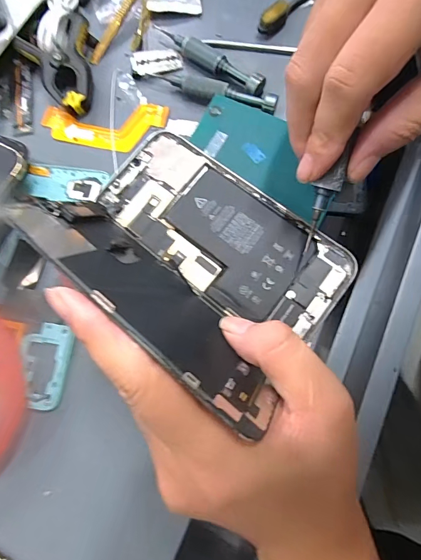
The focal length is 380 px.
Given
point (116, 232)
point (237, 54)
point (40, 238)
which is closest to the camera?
point (40, 238)

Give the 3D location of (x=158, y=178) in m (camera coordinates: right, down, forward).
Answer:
(-0.035, -0.069, 0.243)

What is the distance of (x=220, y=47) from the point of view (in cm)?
28.5

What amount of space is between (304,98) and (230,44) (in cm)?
16.4

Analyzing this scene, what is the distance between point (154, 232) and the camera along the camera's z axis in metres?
0.237

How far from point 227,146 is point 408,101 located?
0.400 ft

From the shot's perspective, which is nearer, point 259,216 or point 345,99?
point 345,99

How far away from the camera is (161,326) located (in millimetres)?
179

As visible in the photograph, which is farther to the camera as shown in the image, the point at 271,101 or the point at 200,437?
the point at 271,101

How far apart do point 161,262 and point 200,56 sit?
0.175 m

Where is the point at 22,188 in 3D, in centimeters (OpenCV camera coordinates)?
(-13.8, -6.9, 26.5)

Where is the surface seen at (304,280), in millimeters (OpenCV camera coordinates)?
(56, -2, 228)

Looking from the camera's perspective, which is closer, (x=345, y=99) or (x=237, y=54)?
(x=345, y=99)

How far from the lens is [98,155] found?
10.85 inches

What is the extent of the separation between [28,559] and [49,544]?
1.4 cm

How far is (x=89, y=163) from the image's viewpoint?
0.272 m

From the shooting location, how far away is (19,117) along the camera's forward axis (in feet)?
0.929

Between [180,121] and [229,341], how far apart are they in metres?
0.176

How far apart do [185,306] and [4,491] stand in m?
0.155

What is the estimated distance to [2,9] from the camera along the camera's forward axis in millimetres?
280

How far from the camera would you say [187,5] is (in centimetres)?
28.9

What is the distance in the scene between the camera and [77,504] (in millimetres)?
233

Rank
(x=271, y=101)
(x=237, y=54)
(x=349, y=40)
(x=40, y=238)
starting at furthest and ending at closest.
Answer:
1. (x=237, y=54)
2. (x=271, y=101)
3. (x=40, y=238)
4. (x=349, y=40)
